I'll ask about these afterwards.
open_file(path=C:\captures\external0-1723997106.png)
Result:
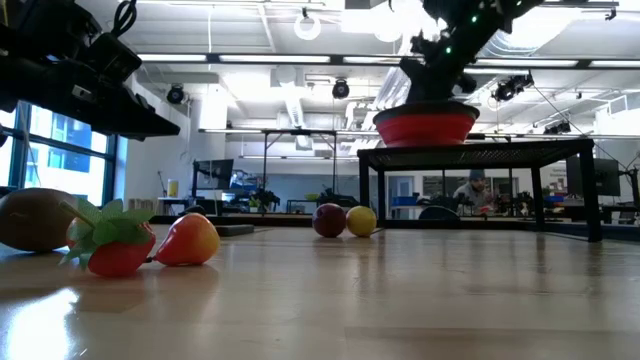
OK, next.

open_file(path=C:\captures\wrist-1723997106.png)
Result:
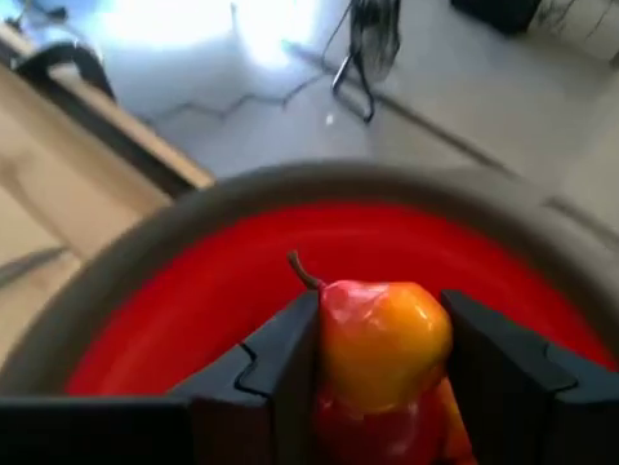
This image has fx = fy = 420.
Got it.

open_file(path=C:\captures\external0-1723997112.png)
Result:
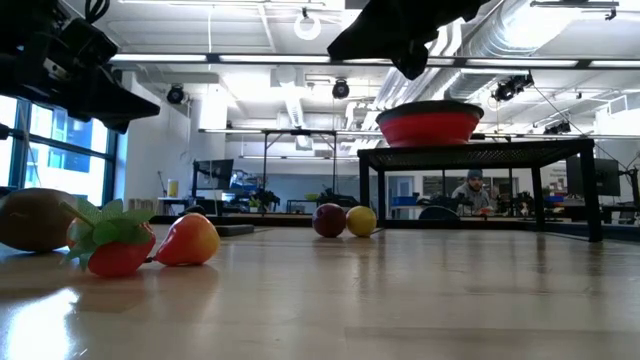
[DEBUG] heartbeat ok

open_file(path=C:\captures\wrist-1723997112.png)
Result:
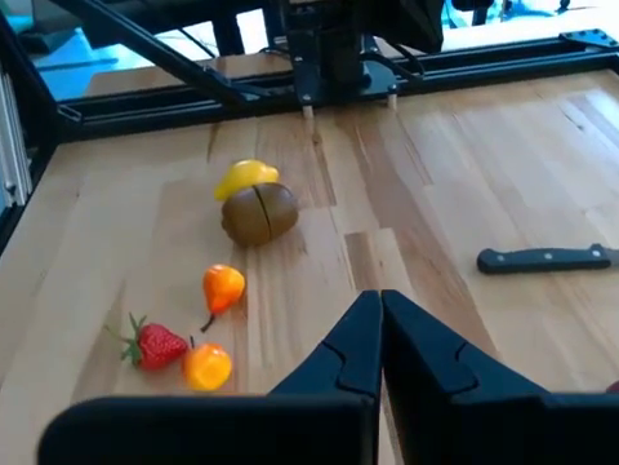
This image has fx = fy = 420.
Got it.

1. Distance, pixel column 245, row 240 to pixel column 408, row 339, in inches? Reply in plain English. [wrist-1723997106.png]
Straight line: 3.4 inches.
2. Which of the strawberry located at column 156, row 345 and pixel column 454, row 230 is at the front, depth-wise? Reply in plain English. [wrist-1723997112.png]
The strawberry located at column 156, row 345 is in front.
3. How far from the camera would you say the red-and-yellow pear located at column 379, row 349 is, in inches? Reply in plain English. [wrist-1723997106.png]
The camera is 3.3 inches from the red-and-yellow pear located at column 379, row 349.
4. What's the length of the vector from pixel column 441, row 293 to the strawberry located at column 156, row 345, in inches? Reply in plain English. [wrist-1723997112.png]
Around 8.4 inches, point to point.
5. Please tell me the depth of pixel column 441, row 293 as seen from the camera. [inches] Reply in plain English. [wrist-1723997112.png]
12.8 inches, roughly.
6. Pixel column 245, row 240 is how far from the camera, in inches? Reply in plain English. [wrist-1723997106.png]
It's roughly 6.1 inches from the lens.
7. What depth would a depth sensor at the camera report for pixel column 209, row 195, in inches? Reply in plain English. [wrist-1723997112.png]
The camera is 17.2 inches from pixel column 209, row 195.
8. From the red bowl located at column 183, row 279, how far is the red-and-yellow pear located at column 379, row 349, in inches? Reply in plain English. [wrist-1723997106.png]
Somewhere around 3.3 inches.
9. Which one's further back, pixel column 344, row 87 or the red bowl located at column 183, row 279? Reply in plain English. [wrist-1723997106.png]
Pixel column 344, row 87, it's more distant.
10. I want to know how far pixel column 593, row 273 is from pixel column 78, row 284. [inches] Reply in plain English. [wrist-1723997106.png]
Roughly 6.5 inches in a straight line.
